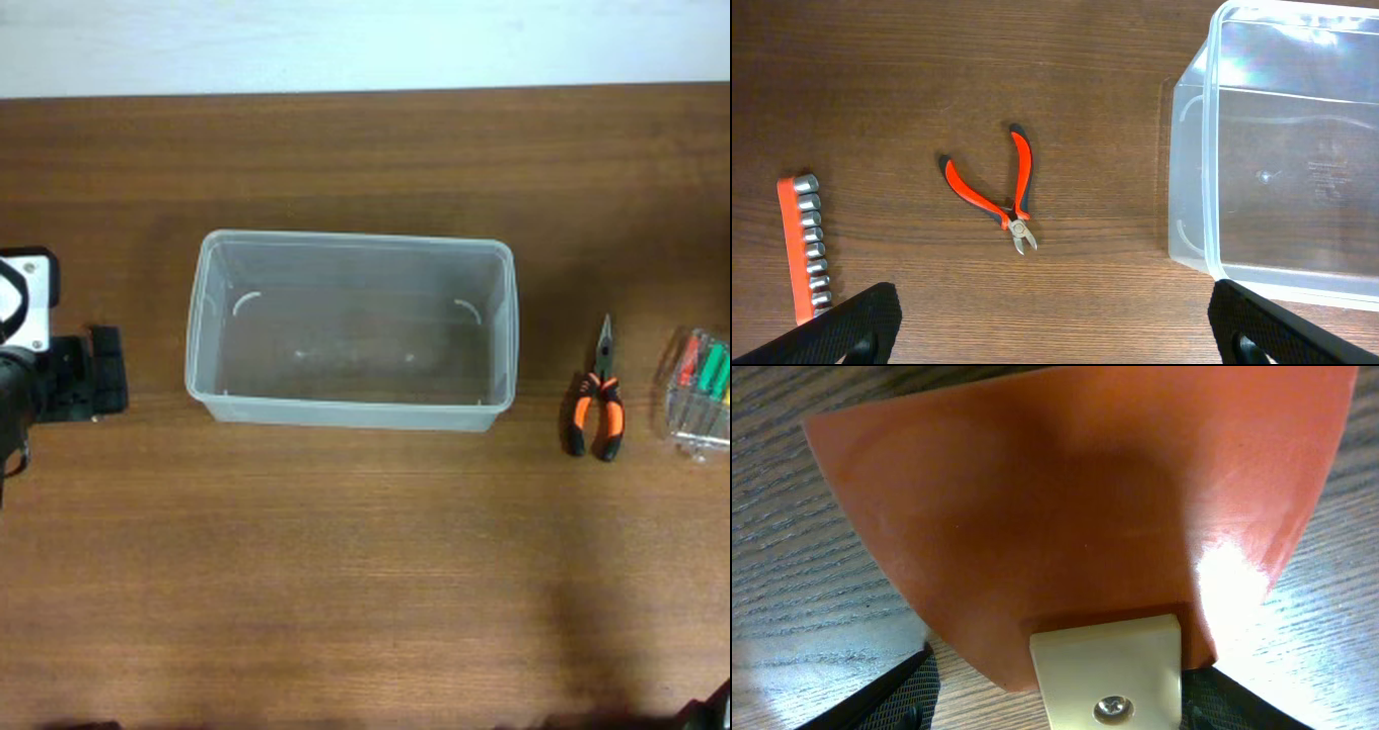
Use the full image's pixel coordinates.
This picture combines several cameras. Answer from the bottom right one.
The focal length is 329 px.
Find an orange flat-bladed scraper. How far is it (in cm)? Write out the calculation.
Position in the image: (1076, 498)
Edges: (870, 550), (1320, 492)
Size in the image = sqrt((1320 - 870)**2 + (550 - 492)**2) = 454 px
Actual size ~ 10.7 cm
Distance from the camera = focal length * actual size / size in the image = 329 * 10.7 / 454 = 7.8 cm
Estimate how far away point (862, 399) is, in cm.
6.8
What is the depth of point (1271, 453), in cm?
7.0
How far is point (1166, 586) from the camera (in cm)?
8.0
